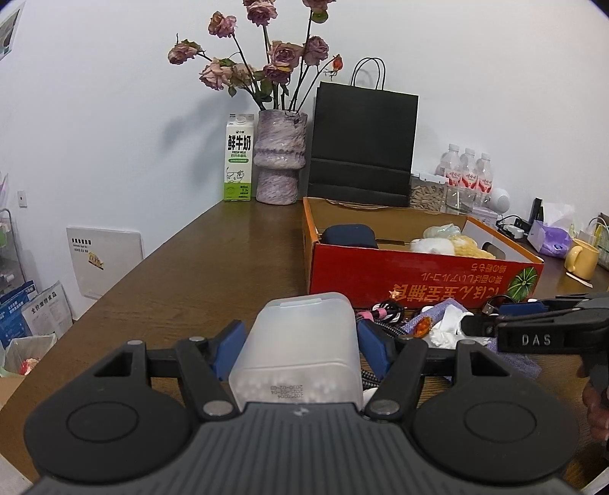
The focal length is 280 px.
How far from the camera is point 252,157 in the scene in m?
0.702

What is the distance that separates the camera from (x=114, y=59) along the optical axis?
0.656m

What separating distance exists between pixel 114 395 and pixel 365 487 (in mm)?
62

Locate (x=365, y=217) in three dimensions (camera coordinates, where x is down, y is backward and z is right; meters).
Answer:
(-0.066, -0.495, 0.112)

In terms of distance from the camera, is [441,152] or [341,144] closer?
[341,144]

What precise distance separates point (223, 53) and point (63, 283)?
4.069 ft

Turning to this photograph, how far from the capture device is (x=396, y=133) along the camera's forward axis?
63.3 cm

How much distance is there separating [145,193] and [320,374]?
0.948 metres

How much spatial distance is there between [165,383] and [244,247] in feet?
0.936

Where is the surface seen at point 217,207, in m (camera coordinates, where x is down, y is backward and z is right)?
(-0.115, -0.658, -0.203)

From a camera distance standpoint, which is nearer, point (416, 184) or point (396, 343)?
point (396, 343)

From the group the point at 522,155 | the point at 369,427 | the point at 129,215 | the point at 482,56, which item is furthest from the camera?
the point at 129,215

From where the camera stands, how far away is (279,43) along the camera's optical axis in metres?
0.486

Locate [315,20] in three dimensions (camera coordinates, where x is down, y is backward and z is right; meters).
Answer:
(-0.476, -0.432, 0.026)

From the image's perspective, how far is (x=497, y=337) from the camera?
152 millimetres

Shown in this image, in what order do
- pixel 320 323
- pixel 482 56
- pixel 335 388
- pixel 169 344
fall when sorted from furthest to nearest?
pixel 482 56 > pixel 169 344 > pixel 320 323 > pixel 335 388

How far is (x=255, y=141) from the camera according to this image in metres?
0.680

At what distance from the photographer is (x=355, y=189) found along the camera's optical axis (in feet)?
2.278

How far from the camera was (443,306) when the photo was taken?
0.278m

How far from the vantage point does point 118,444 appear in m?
0.039

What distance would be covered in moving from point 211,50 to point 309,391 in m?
0.913

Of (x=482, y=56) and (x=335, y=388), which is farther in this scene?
(x=482, y=56)

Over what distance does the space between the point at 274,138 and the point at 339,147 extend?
16.2 centimetres
